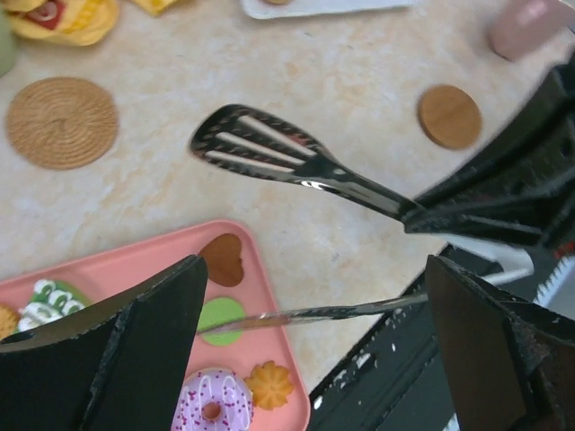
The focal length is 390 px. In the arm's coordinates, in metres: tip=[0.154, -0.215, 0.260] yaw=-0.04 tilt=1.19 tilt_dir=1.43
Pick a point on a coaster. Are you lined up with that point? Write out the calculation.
Coaster: pixel (63, 112)
Going straight down, the gripper lands at: (255, 309)
Error right in the image ~ -0.198 m
Error up in the image ~ 0.183 m
Image right, in the arm's axes = (cos(yaw), sin(yaw)) = (cos(-0.04), sin(-0.04)) = (0.999, -0.040)
Image up, in the arm's axes = (-sin(yaw), cos(yaw)) = (0.040, 0.999)
Move = error right * image right + error up * image up = -0.198 * (0.999, -0.040) + 0.183 * (0.040, 0.999) = (-0.190, 0.191) m
New position = tip + move = (0.154, -0.215) + (-0.190, 0.191) = (-0.036, -0.024) m
Distance to move = sqrt((-0.190)**2 + 0.191**2) = 0.269 m
Lined up (within 0.02 m)? 0.269 >= 0.02, so no
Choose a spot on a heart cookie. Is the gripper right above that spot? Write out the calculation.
Heart cookie: pixel (222, 251)
Going straight down, the gripper lands at: (255, 309)
Error right in the image ~ -0.035 m
Error up in the image ~ 0.053 m
Image right, in the arm's axes = (cos(yaw), sin(yaw)) = (cos(-0.04), sin(-0.04)) = (0.999, -0.040)
Image up, in the arm's axes = (-sin(yaw), cos(yaw)) = (0.040, 0.999)
Move = error right * image right + error up * image up = -0.035 * (0.999, -0.040) + 0.053 * (0.040, 0.999) = (-0.033, 0.054) m
New position = tip + move = (0.154, -0.215) + (-0.033, 0.054) = (0.121, -0.161) m
Distance to move = sqrt((-0.033)**2 + 0.054**2) = 0.063 m
Lined up (within 0.02 m)? 0.063 >= 0.02, so no
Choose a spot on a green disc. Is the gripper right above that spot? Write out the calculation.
Green disc: pixel (222, 309)
Going straight down, the gripper lands at: (255, 309)
Error right in the image ~ -0.031 m
Error up in the image ~ -0.001 m
Image right, in the arm's axes = (cos(yaw), sin(yaw)) = (cos(-0.04), sin(-0.04)) = (0.999, -0.040)
Image up, in the arm's axes = (-sin(yaw), cos(yaw)) = (0.040, 0.999)
Move = error right * image right + error up * image up = -0.031 * (0.999, -0.040) + (-0.001) * (0.040, 0.999) = (-0.031, 0.000) m
New position = tip + move = (0.154, -0.215) + (-0.031, 0.000) = (0.123, -0.215) m
Distance to move = sqrt((-0.031)**2 + 0.000**2) = 0.031 m
Lined up (within 0.02 m)? 0.031 >= 0.02, so no
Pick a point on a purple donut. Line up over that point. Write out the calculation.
Purple donut: pixel (214, 409)
Going straight down, the gripper lands at: (255, 309)
Error right in the image ~ -0.033 m
Error up in the image ~ -0.084 m
Image right, in the arm's axes = (cos(yaw), sin(yaw)) = (cos(-0.04), sin(-0.04)) = (0.999, -0.040)
Image up, in the arm's axes = (-sin(yaw), cos(yaw)) = (0.040, 0.999)
Move = error right * image right + error up * image up = -0.033 * (0.999, -0.040) + (-0.084) * (0.040, 0.999) = (-0.036, -0.083) m
New position = tip + move = (0.154, -0.215) + (-0.036, -0.083) = (0.118, -0.298) m
Distance to move = sqrt((-0.036)**2 + (-0.083)**2) = 0.090 m
Lined up to begin with (within 0.02 m)? 0.090 >= 0.02, so no
